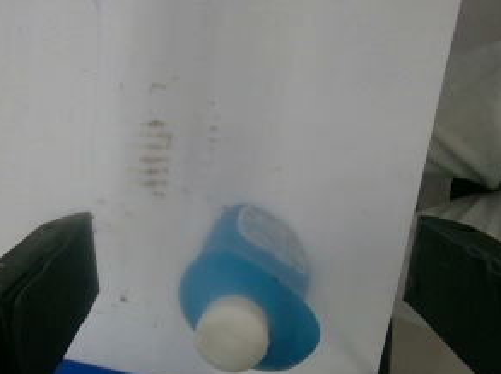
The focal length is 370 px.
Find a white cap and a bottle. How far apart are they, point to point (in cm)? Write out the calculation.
White cap: pixel (233, 328), depth ≈ 15.9 cm
Bottle: pixel (245, 280), depth ≈ 18.2 cm
Difference in the image plane ≈ 1.7 cm
Depth difference = 18.2 - 15.9 = 2.3 cm
Total distance = sqrt(difference in the image plane^2 + depth difference^2) = sqrt(1.7^2 + 2.3^2) = 2.9 cm
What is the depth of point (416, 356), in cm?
66.1
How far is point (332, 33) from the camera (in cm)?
30.5
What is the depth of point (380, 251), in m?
0.327
